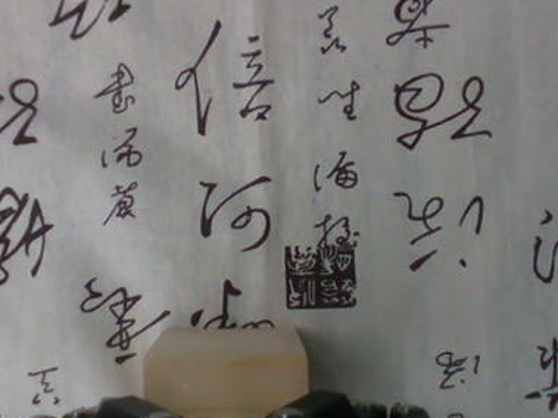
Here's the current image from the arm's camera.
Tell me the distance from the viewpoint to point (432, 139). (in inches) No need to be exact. Maybe 12 inches.
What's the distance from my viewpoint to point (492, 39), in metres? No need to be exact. About 0.30 metres.
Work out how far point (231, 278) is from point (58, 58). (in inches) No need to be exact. Just about 5 inches.
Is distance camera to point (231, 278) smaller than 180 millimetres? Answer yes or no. No
